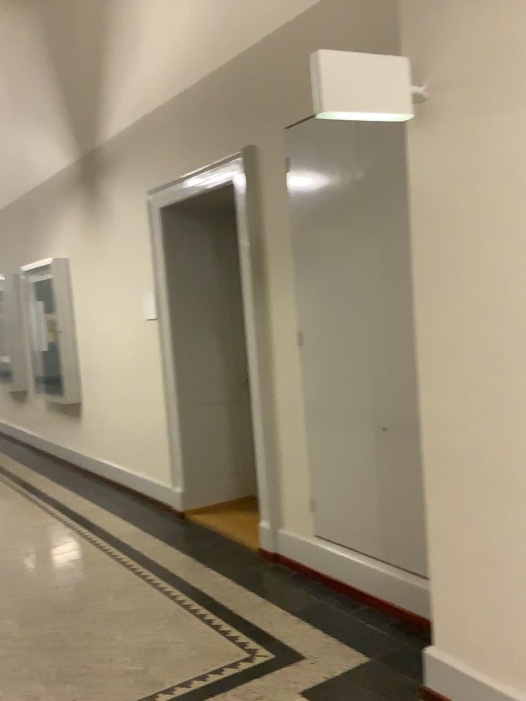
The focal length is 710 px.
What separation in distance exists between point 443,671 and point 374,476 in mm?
1097

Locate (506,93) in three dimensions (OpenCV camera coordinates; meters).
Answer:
(0.75, -0.79, 2.18)

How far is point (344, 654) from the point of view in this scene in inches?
121

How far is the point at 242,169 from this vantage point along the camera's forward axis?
170 inches

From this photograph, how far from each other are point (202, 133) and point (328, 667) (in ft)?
11.0

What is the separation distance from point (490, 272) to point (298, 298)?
70.6 inches

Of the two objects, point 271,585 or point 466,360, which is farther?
point 271,585

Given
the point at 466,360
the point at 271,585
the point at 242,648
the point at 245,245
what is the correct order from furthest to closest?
the point at 245,245, the point at 271,585, the point at 242,648, the point at 466,360

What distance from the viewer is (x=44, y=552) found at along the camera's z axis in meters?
4.68

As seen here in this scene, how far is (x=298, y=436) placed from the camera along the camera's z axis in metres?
4.12

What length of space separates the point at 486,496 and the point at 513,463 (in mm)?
170

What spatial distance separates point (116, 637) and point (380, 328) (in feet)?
6.47

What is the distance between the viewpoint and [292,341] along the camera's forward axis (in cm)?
411

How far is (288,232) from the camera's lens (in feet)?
13.2

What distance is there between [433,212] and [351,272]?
1074mm

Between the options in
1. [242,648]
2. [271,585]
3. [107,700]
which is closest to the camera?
[107,700]

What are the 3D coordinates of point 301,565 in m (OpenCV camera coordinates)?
(0.23, 1.26, 4.13)

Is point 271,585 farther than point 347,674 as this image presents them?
Yes

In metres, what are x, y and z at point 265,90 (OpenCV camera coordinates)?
(0.01, -1.50, 4.07)

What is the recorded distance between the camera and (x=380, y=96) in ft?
7.54

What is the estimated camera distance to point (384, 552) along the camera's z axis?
3588 millimetres

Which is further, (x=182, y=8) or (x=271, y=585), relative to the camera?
(x=182, y=8)

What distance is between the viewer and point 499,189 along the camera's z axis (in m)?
2.24
